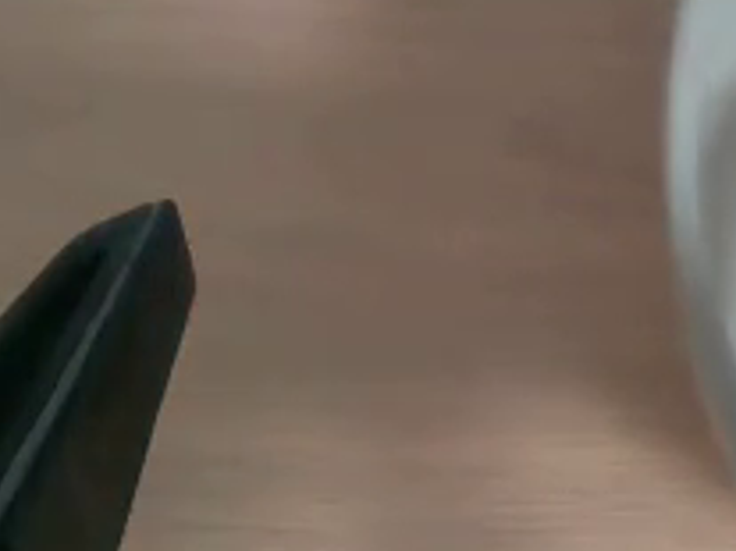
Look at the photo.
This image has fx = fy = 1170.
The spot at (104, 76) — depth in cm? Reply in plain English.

About 18 cm from the camera.

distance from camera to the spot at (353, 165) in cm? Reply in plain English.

17 cm from the camera.

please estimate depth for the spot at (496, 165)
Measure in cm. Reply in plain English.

Its depth is about 17 cm.

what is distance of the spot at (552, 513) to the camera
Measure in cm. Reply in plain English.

Looks like 16 cm.

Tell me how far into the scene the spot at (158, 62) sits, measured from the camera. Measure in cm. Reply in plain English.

It's 18 cm away.

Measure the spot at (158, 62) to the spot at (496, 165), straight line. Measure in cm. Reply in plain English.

That's roughly 5 cm.

